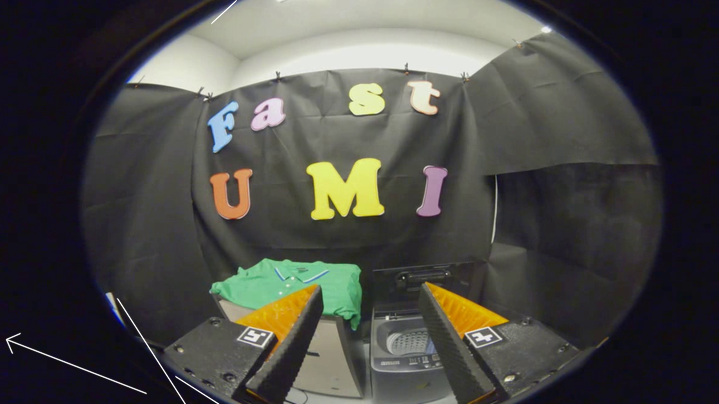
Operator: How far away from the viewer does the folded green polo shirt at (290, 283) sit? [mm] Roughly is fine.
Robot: around 484 mm
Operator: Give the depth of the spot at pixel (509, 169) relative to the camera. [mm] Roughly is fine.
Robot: around 692 mm
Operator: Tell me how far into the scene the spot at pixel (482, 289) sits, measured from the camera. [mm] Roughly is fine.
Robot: around 880 mm
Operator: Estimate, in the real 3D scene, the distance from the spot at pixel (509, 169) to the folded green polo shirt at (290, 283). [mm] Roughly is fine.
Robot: around 1003 mm
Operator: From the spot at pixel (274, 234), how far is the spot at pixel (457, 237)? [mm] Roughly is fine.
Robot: around 1009 mm
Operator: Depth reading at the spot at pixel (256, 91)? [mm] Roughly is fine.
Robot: around 966 mm
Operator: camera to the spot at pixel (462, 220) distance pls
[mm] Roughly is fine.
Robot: around 959 mm
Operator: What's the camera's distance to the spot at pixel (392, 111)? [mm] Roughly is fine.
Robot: around 949 mm
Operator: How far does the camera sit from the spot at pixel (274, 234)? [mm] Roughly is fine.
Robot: around 1004 mm
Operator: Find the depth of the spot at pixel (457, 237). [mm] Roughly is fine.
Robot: around 972 mm
